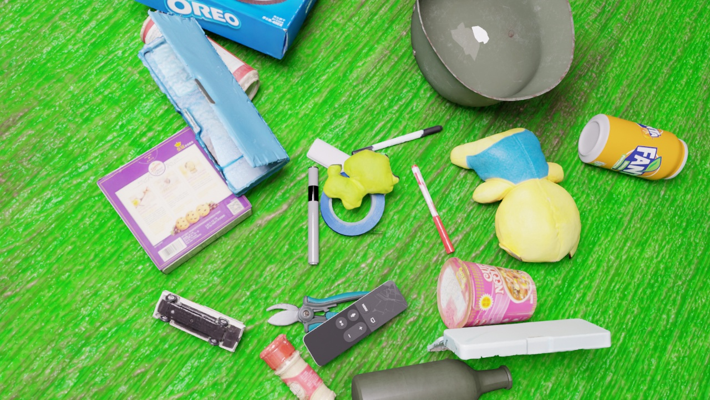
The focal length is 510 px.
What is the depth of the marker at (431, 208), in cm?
75.4
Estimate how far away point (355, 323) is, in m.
0.672
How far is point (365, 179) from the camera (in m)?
0.687
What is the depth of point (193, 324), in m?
0.630
